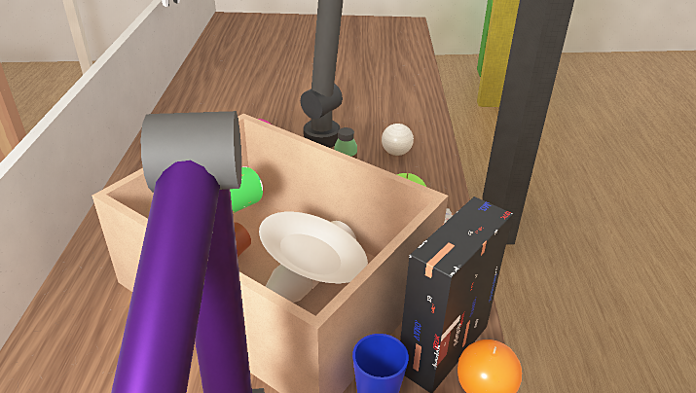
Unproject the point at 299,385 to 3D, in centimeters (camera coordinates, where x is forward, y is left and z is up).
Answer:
(71.0, 5.9, -23.2)

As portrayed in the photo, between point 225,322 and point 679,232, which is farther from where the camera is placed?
point 679,232

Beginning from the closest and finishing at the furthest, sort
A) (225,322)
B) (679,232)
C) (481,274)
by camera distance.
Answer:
(225,322) < (481,274) < (679,232)

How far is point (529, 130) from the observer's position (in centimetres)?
202.4

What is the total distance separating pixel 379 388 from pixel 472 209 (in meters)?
0.24

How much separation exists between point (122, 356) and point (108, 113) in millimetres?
882

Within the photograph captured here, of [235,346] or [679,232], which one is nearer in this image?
[235,346]

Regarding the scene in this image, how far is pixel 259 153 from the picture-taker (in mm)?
1008

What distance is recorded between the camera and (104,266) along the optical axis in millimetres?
935

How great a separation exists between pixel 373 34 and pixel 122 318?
1.22m

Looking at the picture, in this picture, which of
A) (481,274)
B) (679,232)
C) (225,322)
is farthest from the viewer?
(679,232)

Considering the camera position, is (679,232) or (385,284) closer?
(385,284)

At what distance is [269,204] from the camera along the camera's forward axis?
1.07 m

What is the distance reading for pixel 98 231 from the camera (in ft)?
3.29

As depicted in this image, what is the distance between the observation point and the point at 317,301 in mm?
877

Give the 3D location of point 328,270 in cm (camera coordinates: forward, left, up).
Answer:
(82.7, 2.8, -10.7)

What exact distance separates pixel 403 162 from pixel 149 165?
85.0 cm

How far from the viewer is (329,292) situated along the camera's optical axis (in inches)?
35.12

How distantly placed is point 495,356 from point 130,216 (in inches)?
19.87

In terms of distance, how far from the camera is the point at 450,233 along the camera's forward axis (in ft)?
2.25

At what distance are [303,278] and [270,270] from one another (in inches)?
3.96

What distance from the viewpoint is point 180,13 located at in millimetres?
1542

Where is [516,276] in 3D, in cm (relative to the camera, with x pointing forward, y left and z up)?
(220.0, -64.3, -30.6)
